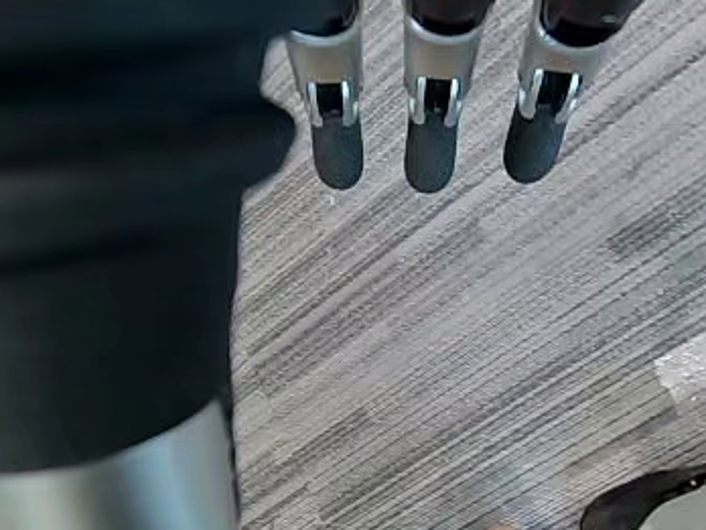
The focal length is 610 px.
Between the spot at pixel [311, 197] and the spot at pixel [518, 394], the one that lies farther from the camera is the spot at pixel [311, 197].
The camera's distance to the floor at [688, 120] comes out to 61.1 cm.
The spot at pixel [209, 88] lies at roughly 5.7 cm from the camera.
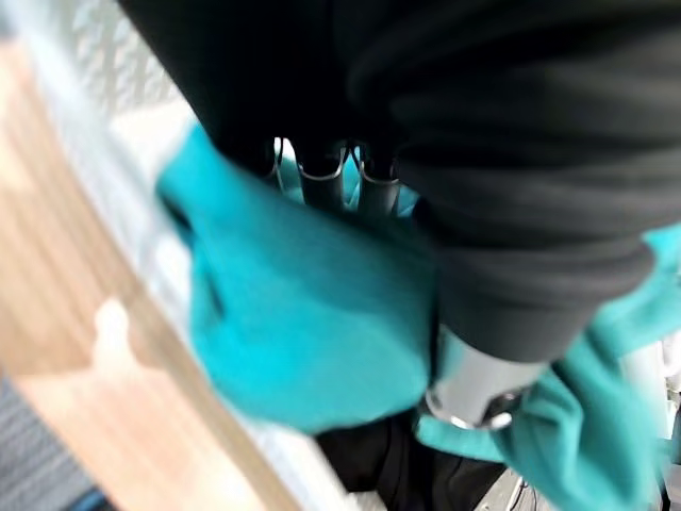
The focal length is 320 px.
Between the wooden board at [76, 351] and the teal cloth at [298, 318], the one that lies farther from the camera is the wooden board.
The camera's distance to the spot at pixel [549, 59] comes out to 4.0 cm.
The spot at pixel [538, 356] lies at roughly 7.3 cm from the camera.
